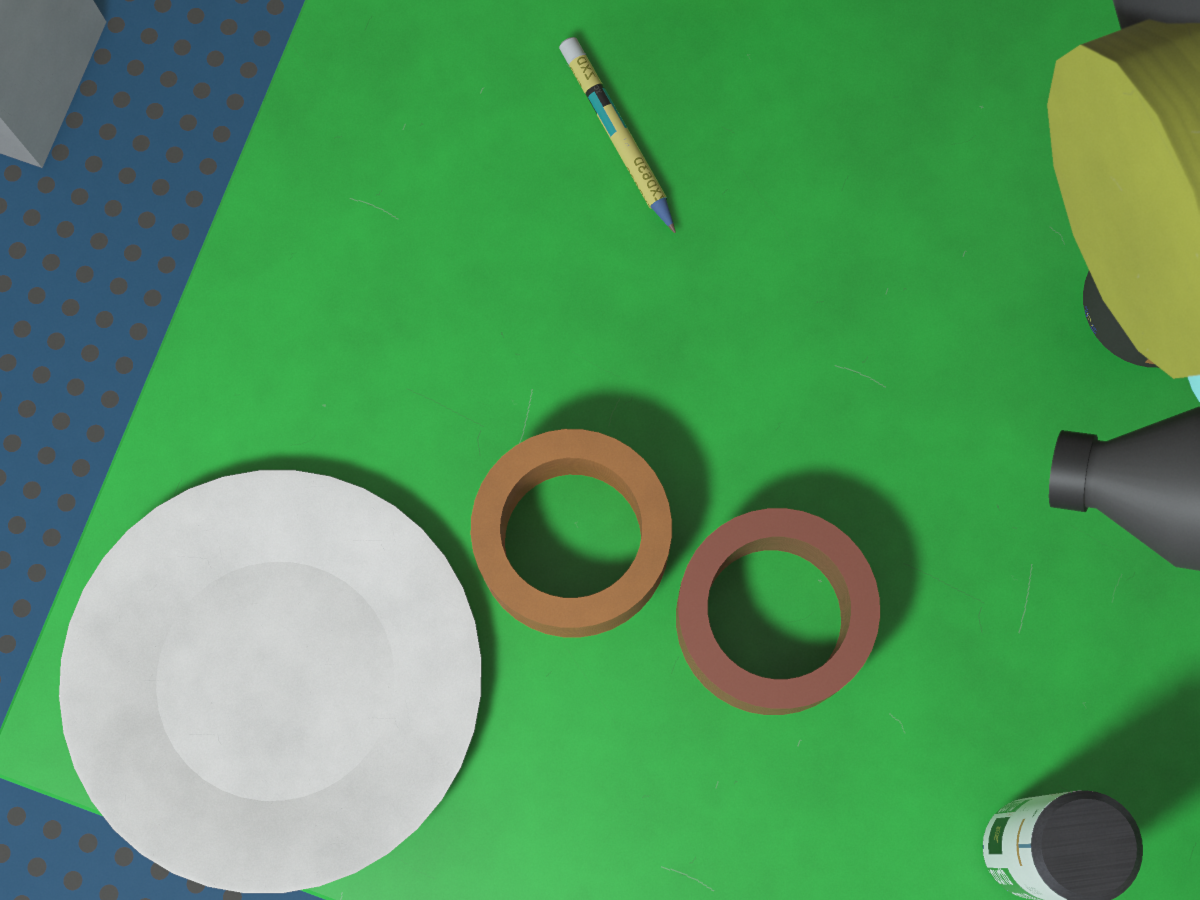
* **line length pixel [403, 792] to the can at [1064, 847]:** 13.7 in
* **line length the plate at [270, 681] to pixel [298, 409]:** 6.1 in
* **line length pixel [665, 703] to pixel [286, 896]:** 37.6 in
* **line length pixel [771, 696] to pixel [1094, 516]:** 8.6 in
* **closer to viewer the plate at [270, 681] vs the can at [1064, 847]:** the can
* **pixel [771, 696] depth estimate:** 40.5 in
